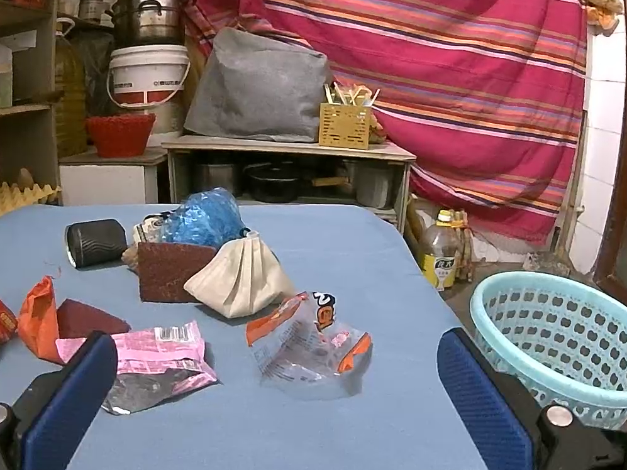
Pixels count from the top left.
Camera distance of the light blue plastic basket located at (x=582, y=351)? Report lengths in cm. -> 37.0cm.
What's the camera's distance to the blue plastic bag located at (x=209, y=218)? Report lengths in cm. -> 41.1cm.
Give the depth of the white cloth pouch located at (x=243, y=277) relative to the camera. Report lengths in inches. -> 14.7in.
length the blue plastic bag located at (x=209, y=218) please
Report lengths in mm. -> 90mm.
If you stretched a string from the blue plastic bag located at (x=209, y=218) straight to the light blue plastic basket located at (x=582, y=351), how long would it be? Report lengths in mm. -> 507mm.
